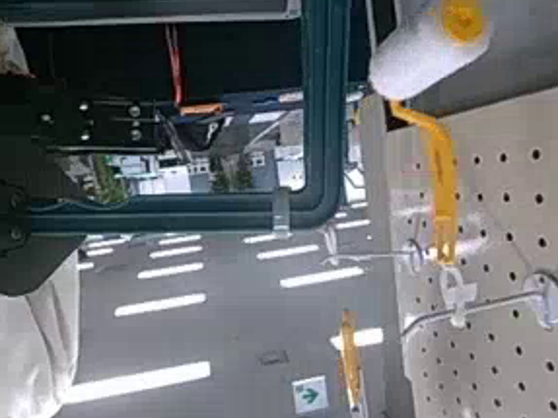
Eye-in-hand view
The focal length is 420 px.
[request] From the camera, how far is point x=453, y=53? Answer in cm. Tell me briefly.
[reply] 24.0 cm or so.
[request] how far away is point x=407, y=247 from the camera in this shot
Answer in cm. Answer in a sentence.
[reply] It's roughly 45.9 cm from the lens.
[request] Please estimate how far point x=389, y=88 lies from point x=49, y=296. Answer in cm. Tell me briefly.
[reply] 74.5 cm
